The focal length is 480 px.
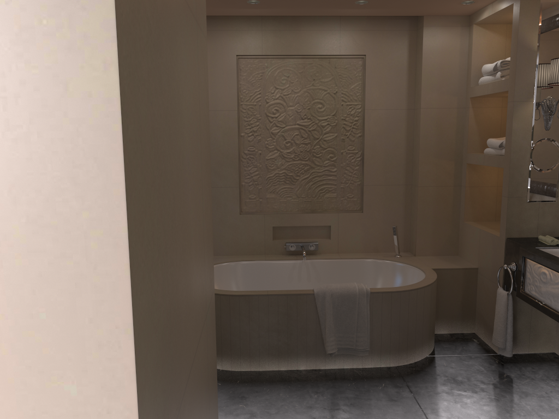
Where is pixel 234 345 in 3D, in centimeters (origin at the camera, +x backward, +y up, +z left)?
(-323, -91, 30)

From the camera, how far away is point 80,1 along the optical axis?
16.4 inches

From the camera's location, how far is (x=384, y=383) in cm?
307

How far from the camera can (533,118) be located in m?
3.23

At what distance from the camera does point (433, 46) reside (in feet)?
12.7

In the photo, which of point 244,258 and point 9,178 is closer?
point 9,178

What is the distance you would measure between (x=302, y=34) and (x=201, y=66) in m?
3.12

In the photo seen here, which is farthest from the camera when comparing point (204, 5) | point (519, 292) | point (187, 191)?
point (519, 292)

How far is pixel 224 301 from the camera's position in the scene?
320 centimetres

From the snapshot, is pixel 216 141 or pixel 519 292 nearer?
pixel 519 292

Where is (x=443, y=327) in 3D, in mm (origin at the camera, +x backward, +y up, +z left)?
(-3828, -930, -1297)

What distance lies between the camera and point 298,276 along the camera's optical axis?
4.05 m

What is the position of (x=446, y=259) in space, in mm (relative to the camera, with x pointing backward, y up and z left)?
(-4006, -418, -1380)

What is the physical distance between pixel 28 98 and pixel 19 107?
0.01 metres

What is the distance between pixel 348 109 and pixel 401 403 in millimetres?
2352

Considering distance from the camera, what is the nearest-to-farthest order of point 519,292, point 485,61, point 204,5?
point 204,5 → point 519,292 → point 485,61

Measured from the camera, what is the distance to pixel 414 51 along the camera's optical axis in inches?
158

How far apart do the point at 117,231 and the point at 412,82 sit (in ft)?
13.0

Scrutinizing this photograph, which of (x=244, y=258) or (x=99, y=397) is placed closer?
(x=99, y=397)

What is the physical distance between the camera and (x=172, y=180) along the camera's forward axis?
0.69 metres

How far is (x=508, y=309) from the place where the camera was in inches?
127

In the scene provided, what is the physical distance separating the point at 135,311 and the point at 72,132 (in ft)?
0.59

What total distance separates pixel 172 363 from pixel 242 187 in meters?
3.52
